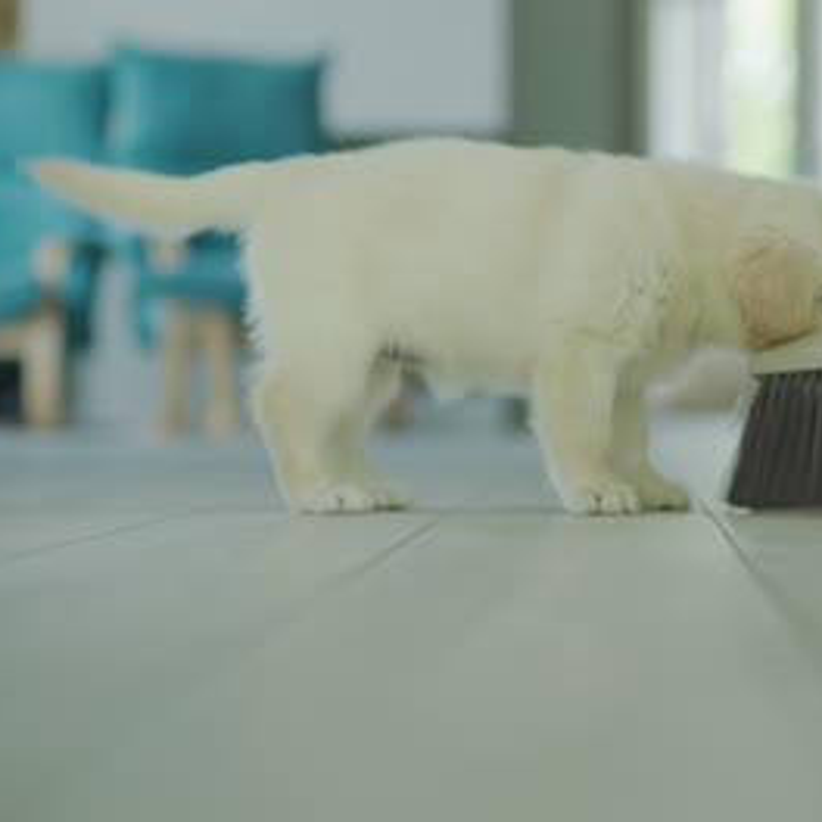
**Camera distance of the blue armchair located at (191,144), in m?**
about 4.177 meters

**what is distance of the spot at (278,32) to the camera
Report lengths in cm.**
about 502.2 centimeters

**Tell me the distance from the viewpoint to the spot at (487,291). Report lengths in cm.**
about 166.8 centimeters

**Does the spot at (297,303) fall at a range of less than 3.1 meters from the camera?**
yes

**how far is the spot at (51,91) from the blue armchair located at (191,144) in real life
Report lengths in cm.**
about 48.4 centimeters

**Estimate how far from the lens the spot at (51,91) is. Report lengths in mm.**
about 4445 millimeters

